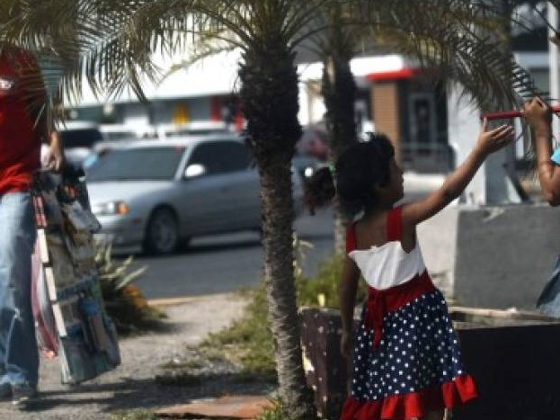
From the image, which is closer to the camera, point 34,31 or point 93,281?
point 34,31

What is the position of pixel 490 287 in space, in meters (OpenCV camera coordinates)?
(1.51, 0.55, 16.36)

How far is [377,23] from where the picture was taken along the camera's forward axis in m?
11.0

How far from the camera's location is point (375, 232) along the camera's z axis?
333 inches

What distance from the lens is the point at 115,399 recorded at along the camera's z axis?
1242cm

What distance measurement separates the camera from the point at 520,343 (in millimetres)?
10011

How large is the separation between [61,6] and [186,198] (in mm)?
20286

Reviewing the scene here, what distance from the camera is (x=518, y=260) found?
1643 centimetres

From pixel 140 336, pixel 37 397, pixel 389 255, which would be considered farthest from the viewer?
pixel 140 336

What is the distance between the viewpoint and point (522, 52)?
5763 centimetres

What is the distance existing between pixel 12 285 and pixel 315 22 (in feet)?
8.33

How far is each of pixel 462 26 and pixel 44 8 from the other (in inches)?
77.8

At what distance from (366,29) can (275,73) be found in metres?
2.59

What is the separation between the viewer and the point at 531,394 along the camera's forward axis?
33.0 ft

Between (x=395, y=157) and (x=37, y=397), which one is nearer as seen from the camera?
(x=395, y=157)

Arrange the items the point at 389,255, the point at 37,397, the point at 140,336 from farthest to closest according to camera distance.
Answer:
the point at 140,336 → the point at 37,397 → the point at 389,255

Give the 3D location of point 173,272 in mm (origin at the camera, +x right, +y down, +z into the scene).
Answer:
(-1175, 697, 25354)

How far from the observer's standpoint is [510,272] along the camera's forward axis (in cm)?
1640

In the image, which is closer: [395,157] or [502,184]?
[395,157]

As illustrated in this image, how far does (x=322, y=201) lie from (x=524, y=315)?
10.7ft

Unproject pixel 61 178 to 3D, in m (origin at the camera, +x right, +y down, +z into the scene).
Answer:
(-1.16, -0.17, 12.14)

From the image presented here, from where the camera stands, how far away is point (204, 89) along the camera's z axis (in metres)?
79.6

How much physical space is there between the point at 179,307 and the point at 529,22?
7954 mm
